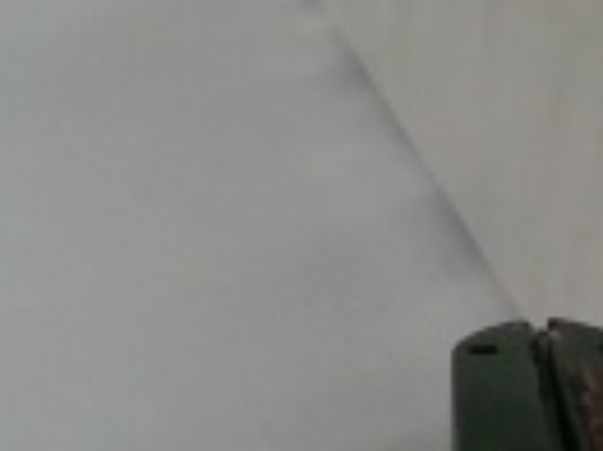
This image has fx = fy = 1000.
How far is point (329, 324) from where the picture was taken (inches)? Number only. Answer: 6.7
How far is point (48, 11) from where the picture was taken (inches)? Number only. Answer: 8.8
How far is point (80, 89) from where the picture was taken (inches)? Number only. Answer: 8.2
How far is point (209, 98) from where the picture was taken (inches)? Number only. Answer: 8.1
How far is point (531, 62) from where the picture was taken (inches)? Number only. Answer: 5.1
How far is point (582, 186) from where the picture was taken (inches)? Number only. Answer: 4.9
